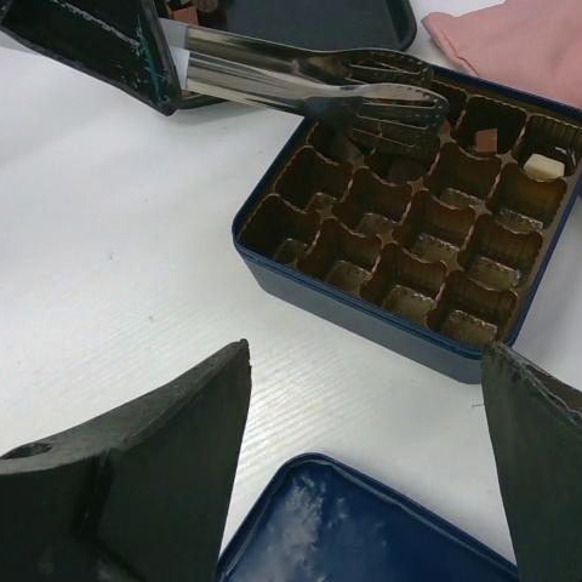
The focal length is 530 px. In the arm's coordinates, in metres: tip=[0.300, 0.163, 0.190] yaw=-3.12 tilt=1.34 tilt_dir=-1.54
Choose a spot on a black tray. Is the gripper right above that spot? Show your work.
Black tray: pixel (392, 24)
Spot straight below the gripper: (386, 452)
Gap right in the picture ~ 0.012 m
Gap up in the picture ~ 0.364 m
Picture right, in the arm's axes = (cos(yaw), sin(yaw)) = (cos(-3.12), sin(-3.12)) = (-1.000, -0.022)
Picture up, in the arm's axes = (-sin(yaw), cos(yaw)) = (0.022, -1.000)
Move = gap right * picture right + gap up * picture up = 0.012 * (-1.000, -0.022) + 0.364 * (0.022, -1.000) = (-0.004, -0.364) m
Target = tip + move = (0.300, 0.163) + (-0.004, -0.364) = (0.296, -0.201) m
Length of the move = sqrt((-0.004)**2 + (-0.364)**2) = 0.364 m
Lined up (within 0.02 m)? 0.364 >= 0.02, so no
